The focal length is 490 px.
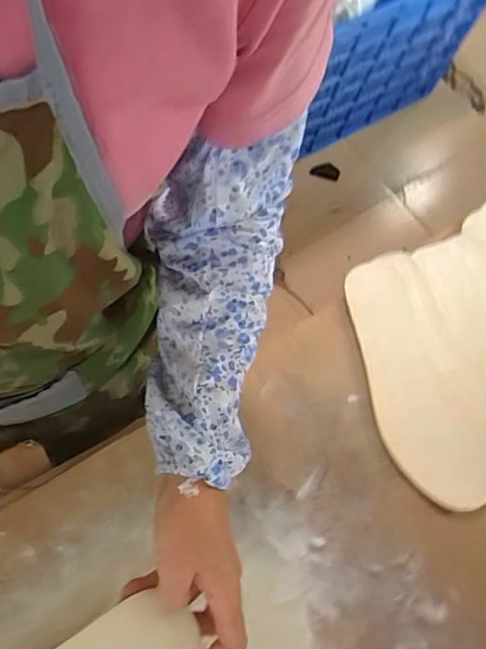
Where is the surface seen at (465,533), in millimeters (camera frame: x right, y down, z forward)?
(221, 213, 503)

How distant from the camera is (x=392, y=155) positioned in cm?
174.8

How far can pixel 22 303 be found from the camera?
233mm

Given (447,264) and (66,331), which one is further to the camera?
(447,264)

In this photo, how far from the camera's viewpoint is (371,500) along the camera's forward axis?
0.490m

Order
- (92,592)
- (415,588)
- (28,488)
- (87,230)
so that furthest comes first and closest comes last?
(415,588) → (28,488) → (92,592) → (87,230)

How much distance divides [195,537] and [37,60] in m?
0.251

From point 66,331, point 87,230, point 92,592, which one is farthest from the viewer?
point 92,592

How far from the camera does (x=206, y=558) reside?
0.288m

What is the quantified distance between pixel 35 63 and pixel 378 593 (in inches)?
18.56

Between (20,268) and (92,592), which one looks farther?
(92,592)

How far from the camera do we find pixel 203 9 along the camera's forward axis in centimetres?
19.3

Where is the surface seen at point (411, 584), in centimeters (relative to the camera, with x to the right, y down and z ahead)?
(15.8, 24.7, 45.3)

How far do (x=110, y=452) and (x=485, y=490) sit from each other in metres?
0.368

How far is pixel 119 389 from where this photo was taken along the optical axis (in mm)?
481

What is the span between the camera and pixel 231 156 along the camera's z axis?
1.014 ft

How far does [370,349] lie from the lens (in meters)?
0.560

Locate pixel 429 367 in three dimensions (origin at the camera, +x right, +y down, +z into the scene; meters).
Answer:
(0.190, 0.053, 0.556)

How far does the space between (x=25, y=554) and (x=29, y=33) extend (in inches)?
14.03

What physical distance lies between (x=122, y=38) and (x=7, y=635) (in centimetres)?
39.4

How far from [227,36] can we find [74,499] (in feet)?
1.140

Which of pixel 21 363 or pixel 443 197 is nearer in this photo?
pixel 21 363

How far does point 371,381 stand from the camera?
0.545 metres
